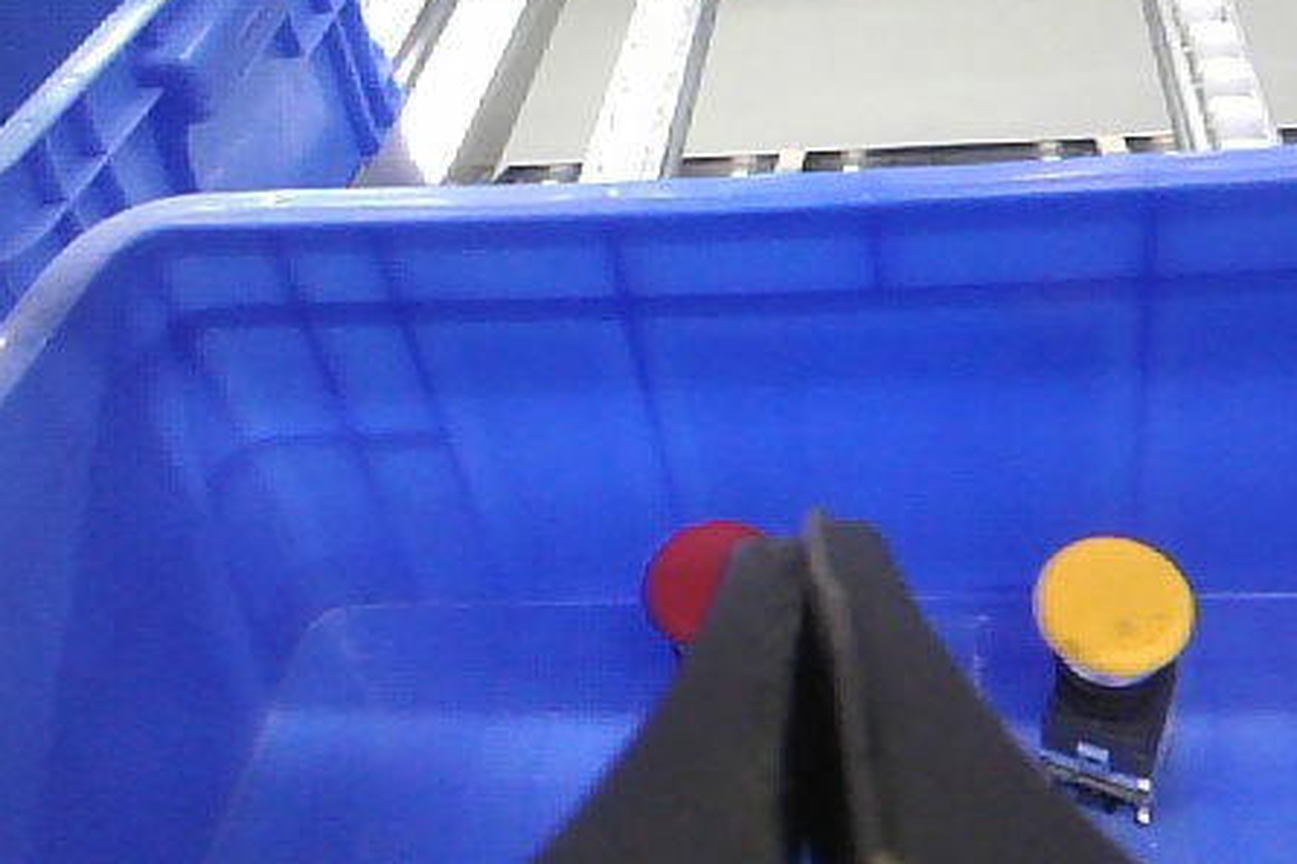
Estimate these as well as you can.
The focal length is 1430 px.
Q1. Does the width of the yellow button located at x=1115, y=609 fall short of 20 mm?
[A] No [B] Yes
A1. A

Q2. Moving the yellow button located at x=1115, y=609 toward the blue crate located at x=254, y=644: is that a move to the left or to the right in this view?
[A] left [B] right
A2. A

